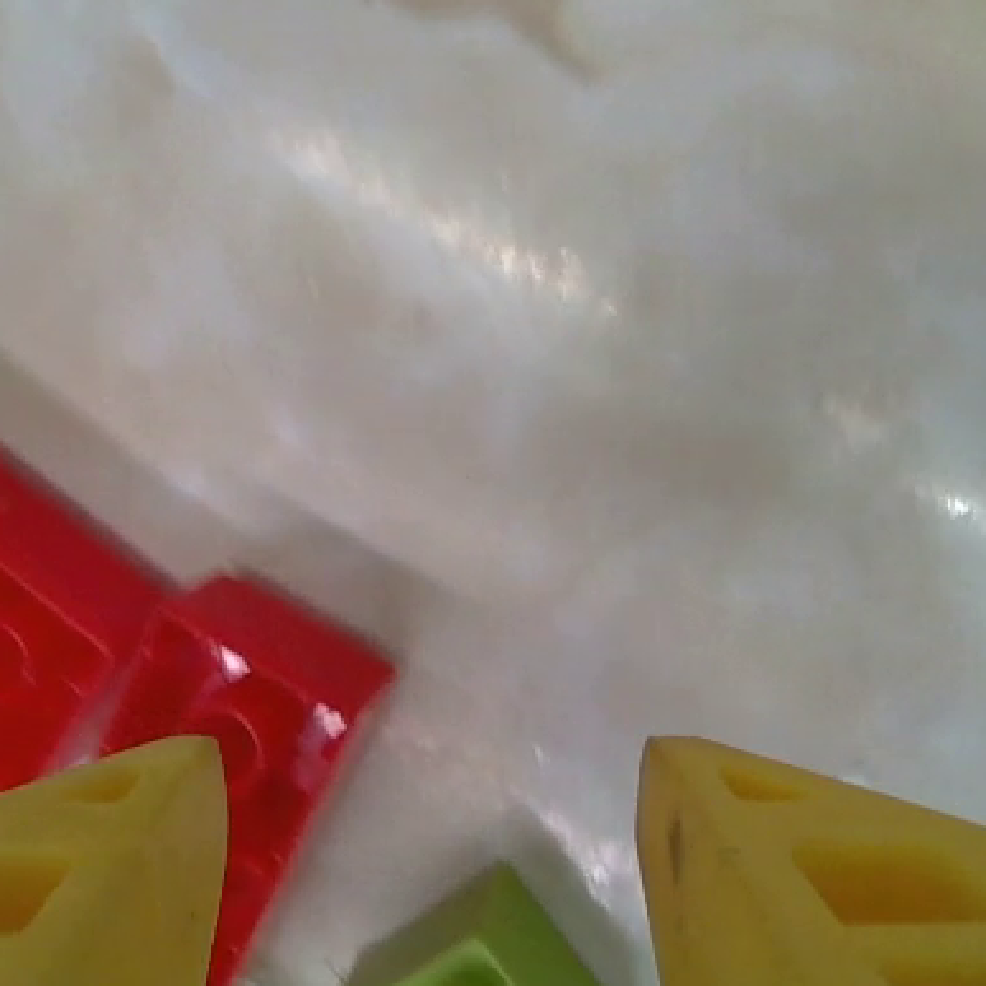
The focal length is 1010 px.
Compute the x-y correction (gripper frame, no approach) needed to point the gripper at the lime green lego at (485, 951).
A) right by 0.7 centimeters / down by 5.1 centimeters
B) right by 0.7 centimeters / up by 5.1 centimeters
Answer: A)
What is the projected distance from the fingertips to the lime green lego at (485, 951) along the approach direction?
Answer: 2.0 centimeters
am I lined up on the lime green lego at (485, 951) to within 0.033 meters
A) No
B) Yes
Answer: A)
